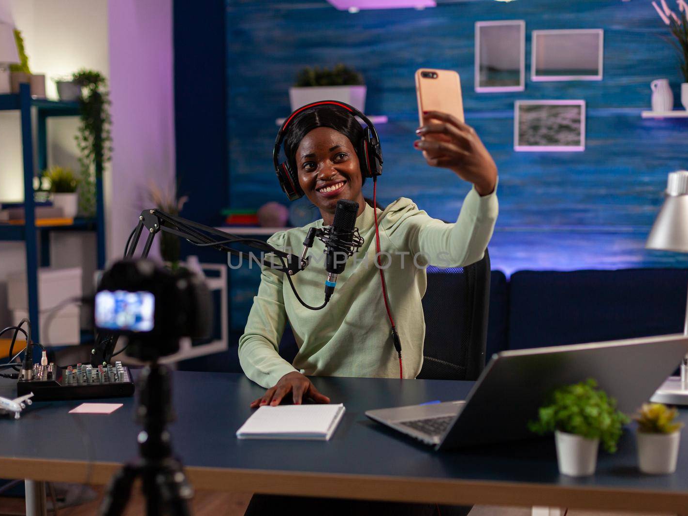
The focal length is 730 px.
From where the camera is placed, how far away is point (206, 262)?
4356 millimetres

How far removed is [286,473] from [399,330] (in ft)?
2.41

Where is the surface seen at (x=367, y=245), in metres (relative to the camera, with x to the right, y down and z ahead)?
(0.05, -0.03, 1.69)

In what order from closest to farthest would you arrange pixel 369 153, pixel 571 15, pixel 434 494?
pixel 434 494 < pixel 369 153 < pixel 571 15

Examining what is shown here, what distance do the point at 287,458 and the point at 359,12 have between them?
3320mm

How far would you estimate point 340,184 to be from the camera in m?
1.66

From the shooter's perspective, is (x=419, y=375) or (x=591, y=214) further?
(x=591, y=214)

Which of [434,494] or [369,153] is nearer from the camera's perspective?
[434,494]

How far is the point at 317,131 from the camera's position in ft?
5.49

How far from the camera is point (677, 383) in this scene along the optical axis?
4.60 ft

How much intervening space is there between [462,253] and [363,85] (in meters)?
2.68

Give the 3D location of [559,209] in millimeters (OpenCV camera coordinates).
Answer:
(1114, -250, 3806)

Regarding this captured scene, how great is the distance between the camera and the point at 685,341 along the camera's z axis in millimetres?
1080

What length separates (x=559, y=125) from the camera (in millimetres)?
3759

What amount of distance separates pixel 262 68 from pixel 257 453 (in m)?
3.35

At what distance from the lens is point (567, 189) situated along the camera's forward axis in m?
3.79

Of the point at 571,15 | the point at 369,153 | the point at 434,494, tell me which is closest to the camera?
the point at 434,494

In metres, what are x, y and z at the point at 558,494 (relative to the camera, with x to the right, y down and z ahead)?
(0.27, 0.30, 0.93)

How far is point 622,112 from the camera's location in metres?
3.71

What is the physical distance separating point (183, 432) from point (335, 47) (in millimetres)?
3165

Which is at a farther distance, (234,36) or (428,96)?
(234,36)

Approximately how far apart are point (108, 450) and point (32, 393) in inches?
14.5

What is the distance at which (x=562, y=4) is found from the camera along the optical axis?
3.69 meters
